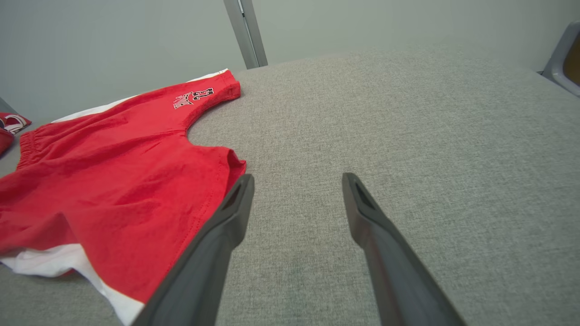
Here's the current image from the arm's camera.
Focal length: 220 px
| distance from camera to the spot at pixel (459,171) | 16.7 cm |
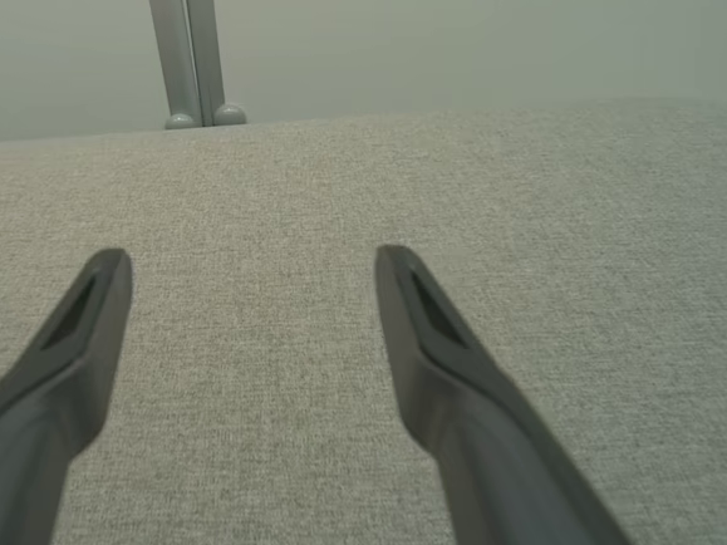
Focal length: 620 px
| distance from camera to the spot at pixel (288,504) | 19.0 cm |
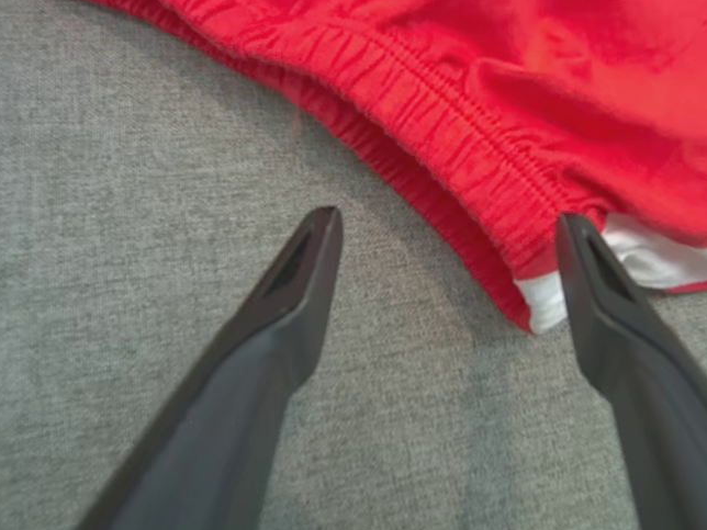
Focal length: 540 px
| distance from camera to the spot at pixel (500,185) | 11.2 cm |
